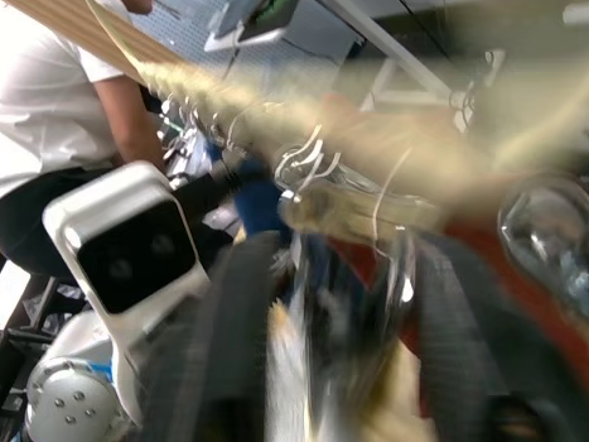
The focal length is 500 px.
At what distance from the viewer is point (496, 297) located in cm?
7.6

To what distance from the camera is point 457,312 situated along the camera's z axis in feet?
0.249

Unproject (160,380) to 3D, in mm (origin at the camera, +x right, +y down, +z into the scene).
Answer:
(-18, 21, 67)

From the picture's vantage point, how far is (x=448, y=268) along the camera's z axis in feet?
0.275

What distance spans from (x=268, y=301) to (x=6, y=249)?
1.133m

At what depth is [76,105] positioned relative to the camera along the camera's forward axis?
0.984m

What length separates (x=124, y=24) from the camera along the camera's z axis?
48.4 cm

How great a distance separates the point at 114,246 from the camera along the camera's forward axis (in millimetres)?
189

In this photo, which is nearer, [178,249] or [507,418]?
[507,418]

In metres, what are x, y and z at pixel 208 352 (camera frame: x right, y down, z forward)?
(-0.012, 0.018, 0.068)

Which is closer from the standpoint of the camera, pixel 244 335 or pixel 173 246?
pixel 244 335

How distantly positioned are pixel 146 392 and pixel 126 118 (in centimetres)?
102.4

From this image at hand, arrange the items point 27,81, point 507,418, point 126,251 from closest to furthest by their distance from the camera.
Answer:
point 507,418 → point 126,251 → point 27,81

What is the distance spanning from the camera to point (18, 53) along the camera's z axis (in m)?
0.928

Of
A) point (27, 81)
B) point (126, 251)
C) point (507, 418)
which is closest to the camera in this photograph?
point (507, 418)

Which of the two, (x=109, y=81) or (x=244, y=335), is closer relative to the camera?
(x=244, y=335)

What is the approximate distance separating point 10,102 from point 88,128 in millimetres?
151

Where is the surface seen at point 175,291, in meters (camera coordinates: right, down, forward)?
(-0.047, 0.028, 0.198)

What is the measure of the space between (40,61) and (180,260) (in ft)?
3.022

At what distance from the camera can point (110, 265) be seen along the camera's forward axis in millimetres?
192

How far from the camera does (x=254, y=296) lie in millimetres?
77

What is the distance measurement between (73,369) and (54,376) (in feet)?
0.041

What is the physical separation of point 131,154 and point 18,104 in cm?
23.7
